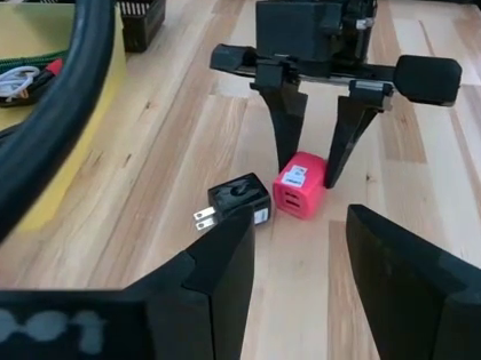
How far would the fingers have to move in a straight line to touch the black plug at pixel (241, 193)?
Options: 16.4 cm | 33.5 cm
16.4 cm
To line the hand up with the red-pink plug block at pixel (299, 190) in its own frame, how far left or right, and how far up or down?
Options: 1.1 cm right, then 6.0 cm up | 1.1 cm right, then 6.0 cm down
1.1 cm right, then 6.0 cm down
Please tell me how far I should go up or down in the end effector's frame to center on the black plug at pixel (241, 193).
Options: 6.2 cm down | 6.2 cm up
6.2 cm down
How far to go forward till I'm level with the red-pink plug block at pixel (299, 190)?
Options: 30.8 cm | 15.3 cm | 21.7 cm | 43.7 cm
15.3 cm
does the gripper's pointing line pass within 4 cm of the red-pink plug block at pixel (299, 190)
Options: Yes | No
No
